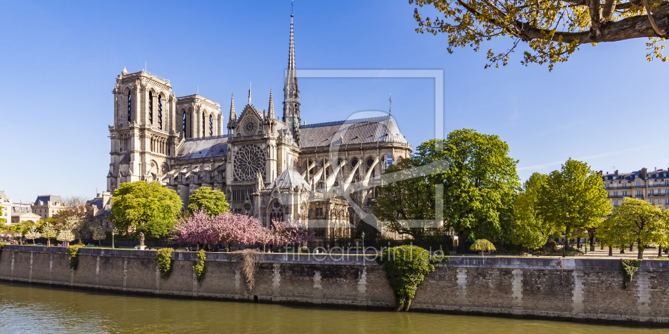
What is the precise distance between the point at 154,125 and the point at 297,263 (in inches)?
1894

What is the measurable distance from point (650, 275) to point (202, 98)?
6872 centimetres

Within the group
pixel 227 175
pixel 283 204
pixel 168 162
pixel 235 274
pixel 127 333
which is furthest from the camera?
pixel 168 162

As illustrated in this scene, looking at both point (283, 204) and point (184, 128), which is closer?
point (283, 204)

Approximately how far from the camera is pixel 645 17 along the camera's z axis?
430 cm

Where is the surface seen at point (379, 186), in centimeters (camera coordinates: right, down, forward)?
(333, 142, 3467)

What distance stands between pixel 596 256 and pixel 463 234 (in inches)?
329

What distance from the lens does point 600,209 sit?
29353mm

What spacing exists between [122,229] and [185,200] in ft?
40.3

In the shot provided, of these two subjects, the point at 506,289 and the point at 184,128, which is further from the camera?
the point at 184,128

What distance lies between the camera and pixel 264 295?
84.3 feet

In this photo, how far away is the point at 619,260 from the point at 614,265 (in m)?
0.32

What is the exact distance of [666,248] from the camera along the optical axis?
2596 centimetres

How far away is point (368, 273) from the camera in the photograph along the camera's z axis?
23.4 m

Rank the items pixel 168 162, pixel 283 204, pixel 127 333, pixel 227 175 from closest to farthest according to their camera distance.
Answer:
1. pixel 127 333
2. pixel 283 204
3. pixel 227 175
4. pixel 168 162

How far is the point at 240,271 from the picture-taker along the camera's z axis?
26201 millimetres

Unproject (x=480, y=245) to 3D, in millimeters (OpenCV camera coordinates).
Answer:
(8242, 4451, 26155)

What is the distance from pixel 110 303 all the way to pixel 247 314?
28.9 ft

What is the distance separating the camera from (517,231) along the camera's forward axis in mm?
30623

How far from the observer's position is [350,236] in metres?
37.8

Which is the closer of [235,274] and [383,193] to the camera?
[235,274]

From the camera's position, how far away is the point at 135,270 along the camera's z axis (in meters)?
29.6

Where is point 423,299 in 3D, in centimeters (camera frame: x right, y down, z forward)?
(429, 639, 2249)
